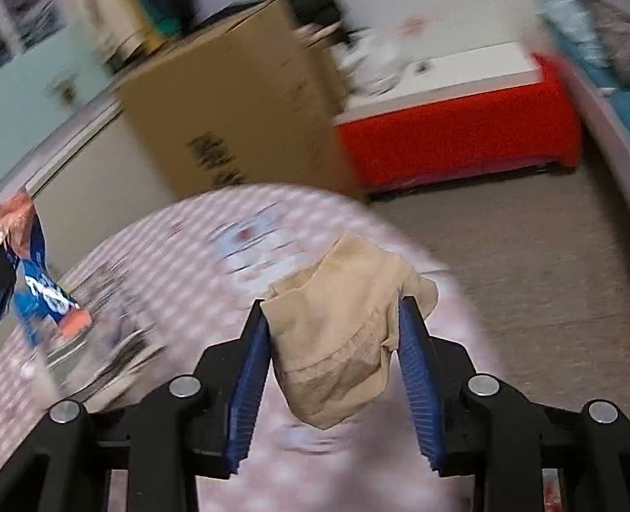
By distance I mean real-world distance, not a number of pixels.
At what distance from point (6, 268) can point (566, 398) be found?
0.974 meters

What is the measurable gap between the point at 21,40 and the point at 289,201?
103.3cm

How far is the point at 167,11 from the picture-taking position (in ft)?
3.428

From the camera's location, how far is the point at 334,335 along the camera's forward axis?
0.113m

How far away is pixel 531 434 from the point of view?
6.3 centimetres

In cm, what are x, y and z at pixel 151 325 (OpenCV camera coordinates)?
(-14.1, 6.2, 33.1)

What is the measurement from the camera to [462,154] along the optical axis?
123.9 cm

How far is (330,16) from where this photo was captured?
119.3 centimetres

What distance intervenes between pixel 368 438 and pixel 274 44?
0.963m

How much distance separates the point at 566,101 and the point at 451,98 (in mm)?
371

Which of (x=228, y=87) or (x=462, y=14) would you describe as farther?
(x=462, y=14)

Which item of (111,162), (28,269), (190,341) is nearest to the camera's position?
(28,269)

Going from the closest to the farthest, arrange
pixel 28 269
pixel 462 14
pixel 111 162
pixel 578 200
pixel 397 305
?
pixel 397 305 → pixel 28 269 → pixel 111 162 → pixel 578 200 → pixel 462 14

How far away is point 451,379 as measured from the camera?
0.085 m

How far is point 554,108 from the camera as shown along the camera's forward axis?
1031 mm

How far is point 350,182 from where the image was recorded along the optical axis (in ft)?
4.295

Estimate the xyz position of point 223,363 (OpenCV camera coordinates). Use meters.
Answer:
(-0.021, 0.025, 0.091)

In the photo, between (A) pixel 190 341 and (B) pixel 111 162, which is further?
(B) pixel 111 162

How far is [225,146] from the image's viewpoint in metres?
1.006

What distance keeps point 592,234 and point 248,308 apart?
1107 mm

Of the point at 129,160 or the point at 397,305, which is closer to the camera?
the point at 397,305

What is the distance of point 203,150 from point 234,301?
0.800m

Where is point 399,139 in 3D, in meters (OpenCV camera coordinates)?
(0.270, -0.371, 1.257)
